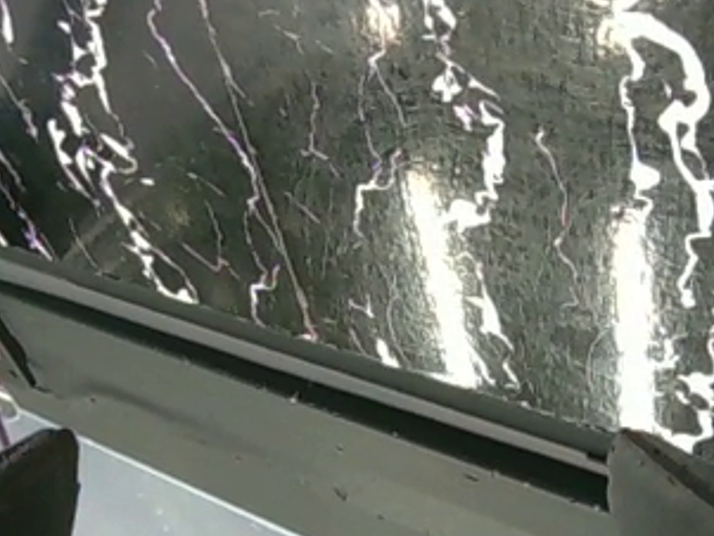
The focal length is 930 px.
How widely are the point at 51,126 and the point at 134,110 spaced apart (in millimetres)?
56

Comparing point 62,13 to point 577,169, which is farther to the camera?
point 62,13

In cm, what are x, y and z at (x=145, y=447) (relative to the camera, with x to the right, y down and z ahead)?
(-12.0, 10.2, 52.1)

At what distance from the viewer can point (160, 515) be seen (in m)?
0.600

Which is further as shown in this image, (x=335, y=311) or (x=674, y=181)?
(x=335, y=311)

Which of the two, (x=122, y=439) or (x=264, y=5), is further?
(x=122, y=439)

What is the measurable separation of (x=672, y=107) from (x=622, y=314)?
6.9cm

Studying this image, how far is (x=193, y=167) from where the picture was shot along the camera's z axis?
1.058 ft

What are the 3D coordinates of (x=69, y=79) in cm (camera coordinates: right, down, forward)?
(-10.1, -6.6, 32.9)

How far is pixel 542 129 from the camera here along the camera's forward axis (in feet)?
0.755

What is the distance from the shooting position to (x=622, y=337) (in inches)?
10.30

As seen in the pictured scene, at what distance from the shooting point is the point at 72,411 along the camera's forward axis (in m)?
0.549

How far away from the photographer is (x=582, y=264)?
0.251m

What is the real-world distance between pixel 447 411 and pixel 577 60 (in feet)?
0.525

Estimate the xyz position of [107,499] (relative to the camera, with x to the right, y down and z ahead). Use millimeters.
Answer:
(-175, 162, 642)

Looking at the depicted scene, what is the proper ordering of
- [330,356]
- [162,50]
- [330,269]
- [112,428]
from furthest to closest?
[112,428]
[330,356]
[330,269]
[162,50]

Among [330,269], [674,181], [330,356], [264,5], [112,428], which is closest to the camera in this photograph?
[674,181]

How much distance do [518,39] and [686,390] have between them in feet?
0.368

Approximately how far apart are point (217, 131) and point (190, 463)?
0.830 ft

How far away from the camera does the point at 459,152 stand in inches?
9.85

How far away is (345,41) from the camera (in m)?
0.247

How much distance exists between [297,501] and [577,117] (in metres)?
0.291

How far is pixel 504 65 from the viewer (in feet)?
0.733
